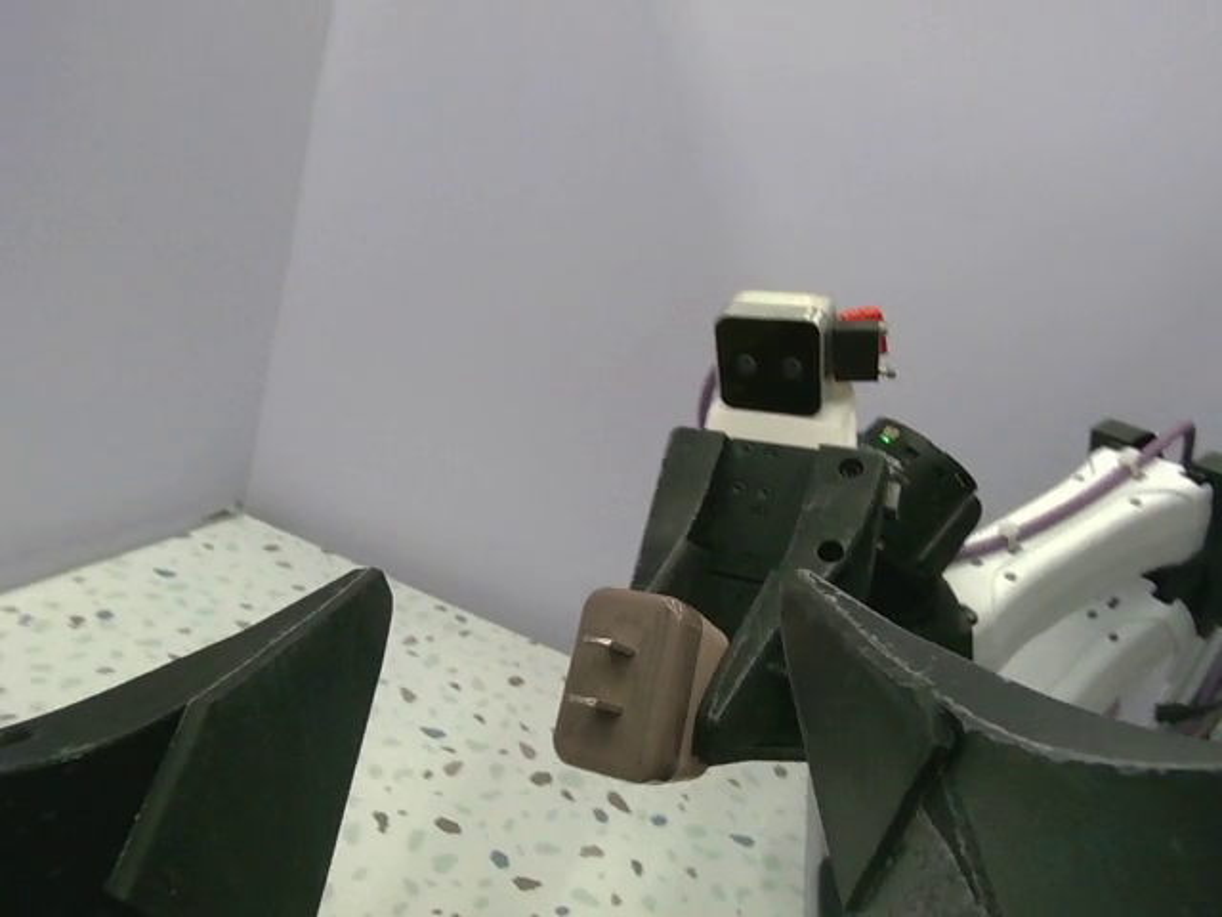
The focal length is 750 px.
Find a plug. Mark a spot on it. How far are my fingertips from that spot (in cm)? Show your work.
Where the fingertips would meet: pixel (581, 587), depth ~ 14.8 cm
Plug: pixel (646, 654), depth ~ 16.4 cm
Forward = object depth - fingertip depth = 16.4 - 14.8 = 1.6 cm
Right of the fingertips ~ 1.3 cm
Down from the fingertips ~ 1.7 cm
Distance = sqrt(forward**2 + right**2 + down**2) = sqrt(1.6**2 + 1.3**2 + 1.7**2) = 2.7 cm
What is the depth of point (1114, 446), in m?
0.437
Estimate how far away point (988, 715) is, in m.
0.077
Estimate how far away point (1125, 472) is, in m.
0.411
